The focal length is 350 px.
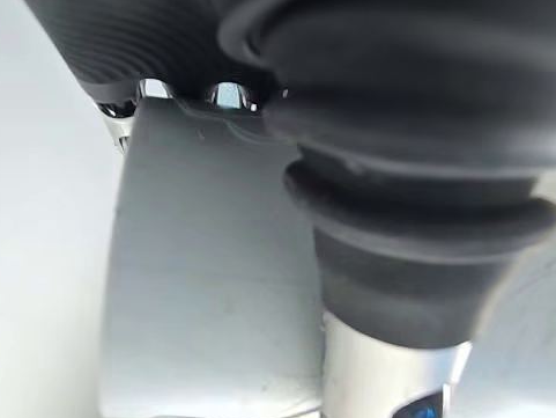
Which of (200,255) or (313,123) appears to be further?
(200,255)

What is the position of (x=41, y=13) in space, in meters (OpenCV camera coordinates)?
(-0.049, -0.041, 0.072)

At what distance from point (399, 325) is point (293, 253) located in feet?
0.095

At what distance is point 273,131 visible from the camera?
0.218ft

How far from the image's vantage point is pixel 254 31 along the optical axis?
2.39 inches

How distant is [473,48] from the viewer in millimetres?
47

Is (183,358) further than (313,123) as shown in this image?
Yes

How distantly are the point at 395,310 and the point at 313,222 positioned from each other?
0.072 ft

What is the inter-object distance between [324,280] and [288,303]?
14 mm

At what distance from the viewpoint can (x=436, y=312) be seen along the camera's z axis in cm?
6.4

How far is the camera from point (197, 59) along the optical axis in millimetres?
83

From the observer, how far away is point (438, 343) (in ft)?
0.218

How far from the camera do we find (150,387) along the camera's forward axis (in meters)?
0.081

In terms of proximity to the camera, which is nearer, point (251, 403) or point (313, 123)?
point (313, 123)

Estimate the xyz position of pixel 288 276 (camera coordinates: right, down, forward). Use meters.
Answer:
(0.003, 0.016, 0.085)

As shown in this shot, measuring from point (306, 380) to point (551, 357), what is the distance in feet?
0.195

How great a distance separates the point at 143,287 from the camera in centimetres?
8.1

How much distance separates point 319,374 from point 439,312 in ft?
0.114

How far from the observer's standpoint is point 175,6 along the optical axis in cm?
6.7

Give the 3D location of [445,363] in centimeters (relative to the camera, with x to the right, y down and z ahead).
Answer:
(3.3, 3.0, 6.9)

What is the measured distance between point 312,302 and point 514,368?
51 mm
